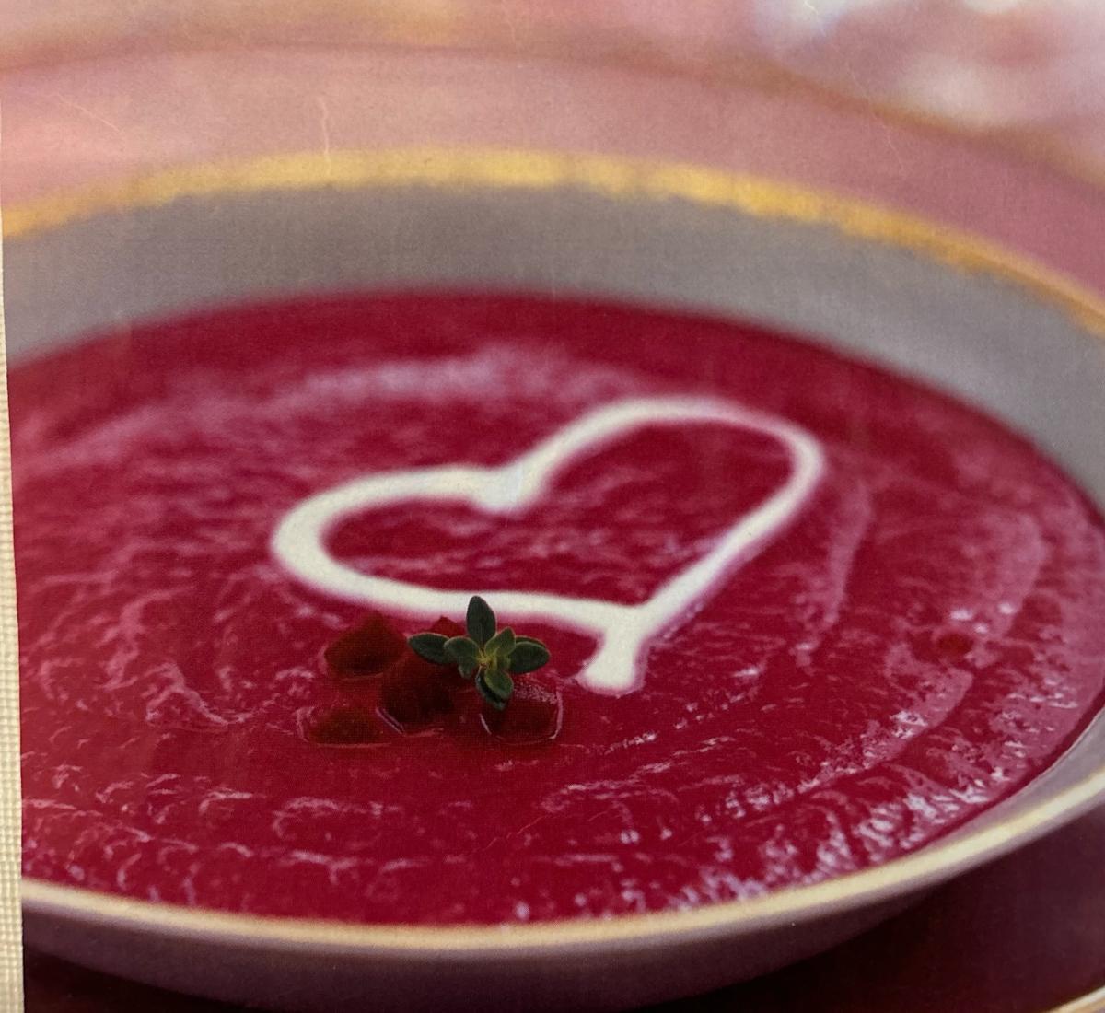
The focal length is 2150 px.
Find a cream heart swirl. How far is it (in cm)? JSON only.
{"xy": [532, 486], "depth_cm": 31.9}
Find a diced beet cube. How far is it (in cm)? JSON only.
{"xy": [366, 648], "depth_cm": 26.6}
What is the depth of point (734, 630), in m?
0.28
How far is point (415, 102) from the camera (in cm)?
33.8
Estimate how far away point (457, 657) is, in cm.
25.3
